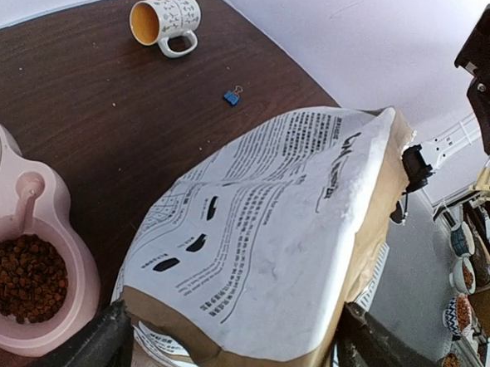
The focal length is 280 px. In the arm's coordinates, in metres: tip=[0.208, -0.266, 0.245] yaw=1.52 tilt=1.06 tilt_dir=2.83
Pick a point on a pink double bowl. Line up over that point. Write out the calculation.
Pink double bowl: at (26, 197)
Spot straight below the gripper: (228, 322)
Gap right in the image ≈ -0.153 m
Gap up in the image ≈ 0.103 m
Image right, in the arm's axes = (cos(yaw), sin(yaw)) = (cos(1.52), sin(1.52)) = (0.051, 0.999)
Image up, in the arm's axes = (-sin(yaw), cos(yaw)) = (-0.999, 0.051)
Move = gap right · image right + gap up · image up = -0.153 · (0.051, 0.999) + 0.103 · (-0.999, 0.051) = (-0.111, -0.148) m
Goal = tip + move = (0.208, -0.266) + (-0.111, -0.148) = (0.097, -0.414) m
Distance to move = √((-0.111)² + (-0.148)²) = 0.185 m
Lined up already (within 0.02 m)? 0.185 ≥ 0.02, so no
